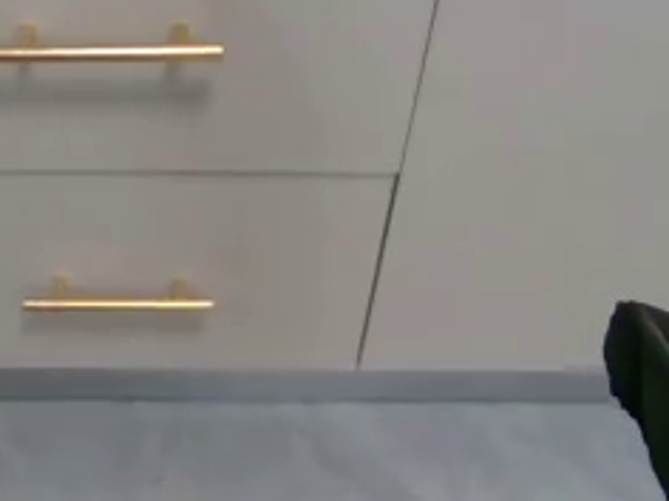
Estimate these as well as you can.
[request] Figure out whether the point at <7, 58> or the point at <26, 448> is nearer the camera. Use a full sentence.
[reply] Comparing the point at <26, 448> with the point at <7, 58>, the nearer to the camera is the point at <7, 58>.
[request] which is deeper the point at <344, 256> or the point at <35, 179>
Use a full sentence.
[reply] Ranking the point at <344, 256> and the point at <35, 179> by depth, the farther comes out as the point at <344, 256>.
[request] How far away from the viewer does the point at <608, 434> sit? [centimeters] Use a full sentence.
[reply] From the lens, the point at <608, 434> is about 93.7 cm away.
